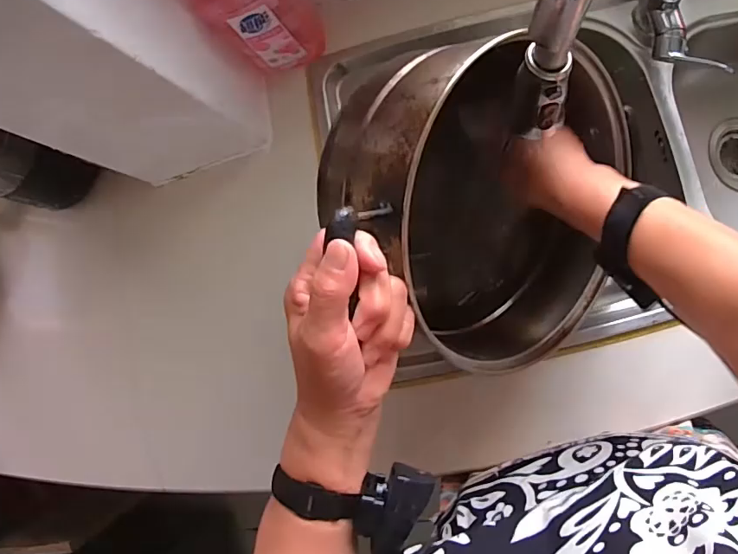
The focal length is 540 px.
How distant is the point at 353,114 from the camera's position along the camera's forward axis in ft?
1.293

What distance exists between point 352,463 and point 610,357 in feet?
1.069

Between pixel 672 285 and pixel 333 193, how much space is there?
0.806ft

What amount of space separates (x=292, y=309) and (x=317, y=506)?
0.136 meters

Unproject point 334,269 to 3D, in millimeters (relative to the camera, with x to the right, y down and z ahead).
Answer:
(-18, -4, 286)

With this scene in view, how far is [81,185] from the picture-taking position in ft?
2.091

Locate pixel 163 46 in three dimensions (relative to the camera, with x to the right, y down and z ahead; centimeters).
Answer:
(-19.3, -20.5, 43.1)

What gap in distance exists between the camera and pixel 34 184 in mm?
591

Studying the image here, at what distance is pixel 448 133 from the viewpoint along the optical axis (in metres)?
0.493

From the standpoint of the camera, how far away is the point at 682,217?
30.3 centimetres

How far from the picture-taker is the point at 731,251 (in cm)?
27.2

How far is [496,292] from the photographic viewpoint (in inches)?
20.65

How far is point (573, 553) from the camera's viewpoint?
253 mm

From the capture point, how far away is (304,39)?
1.905ft

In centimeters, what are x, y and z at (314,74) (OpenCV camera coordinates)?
(-7.2, -25.3, 63.8)
